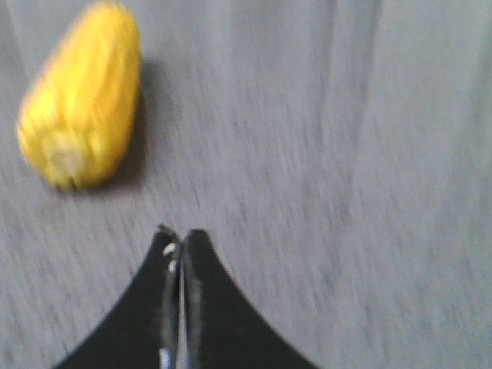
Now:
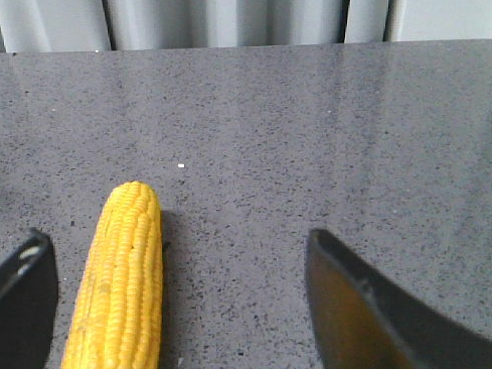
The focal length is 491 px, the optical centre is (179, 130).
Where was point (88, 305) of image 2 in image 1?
[52, 70]
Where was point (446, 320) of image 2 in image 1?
on the gripper
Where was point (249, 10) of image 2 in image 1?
out of view
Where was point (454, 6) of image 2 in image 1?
out of view
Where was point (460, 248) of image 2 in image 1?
[453, 83]
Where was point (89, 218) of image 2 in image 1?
hidden
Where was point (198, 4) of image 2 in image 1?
out of view
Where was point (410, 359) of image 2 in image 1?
on the gripper
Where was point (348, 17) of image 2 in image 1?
out of view
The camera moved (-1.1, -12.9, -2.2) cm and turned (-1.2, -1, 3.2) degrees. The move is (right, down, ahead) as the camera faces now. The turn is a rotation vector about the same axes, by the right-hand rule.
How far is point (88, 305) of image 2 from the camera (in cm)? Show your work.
In image 1: (52, 70)
Lens distortion: small
With the camera's turn undone = (52, 70) rotated by (1.2, 1, -3.2) degrees = (57, 67)
Parallax in y = 67 - 305 = -238 px
Pixels from centre = 67 - 130 = -63 px
Depth = (focal length * move down - pixels from centre * move ahead) / parallax = (491 * (-12.9) - (-63) * (-2.2)) / (-238) = (-6333.9 - 138.6) / (-238) = -6472.5 / (-238) = 27.2 cm
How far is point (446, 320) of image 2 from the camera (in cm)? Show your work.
In image 1: it moves with the camera, so can't triangulate
Estimated depth: about 7.7 cm
